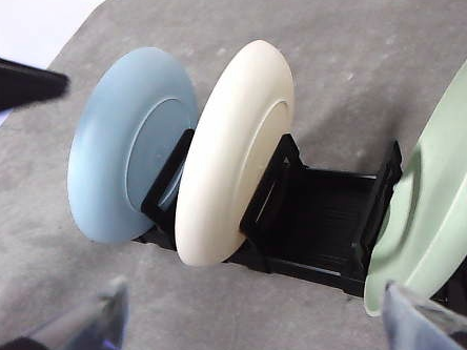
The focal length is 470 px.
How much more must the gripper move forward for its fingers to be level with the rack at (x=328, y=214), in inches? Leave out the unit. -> 12.0
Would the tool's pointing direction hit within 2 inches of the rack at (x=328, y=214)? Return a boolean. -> False
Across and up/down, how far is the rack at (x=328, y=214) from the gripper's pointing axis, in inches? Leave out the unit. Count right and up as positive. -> 2.8, -4.1
